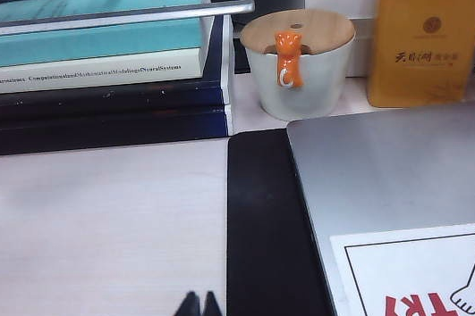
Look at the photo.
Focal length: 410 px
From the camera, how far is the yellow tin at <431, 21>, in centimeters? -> 33.2 cm
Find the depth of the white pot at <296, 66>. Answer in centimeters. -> 33.8 cm
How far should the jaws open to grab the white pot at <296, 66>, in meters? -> 0.088 m
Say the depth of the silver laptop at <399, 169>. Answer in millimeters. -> 299 mm
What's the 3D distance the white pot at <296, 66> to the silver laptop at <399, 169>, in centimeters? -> 11.5 cm
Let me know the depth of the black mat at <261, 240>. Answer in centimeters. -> 27.9 cm
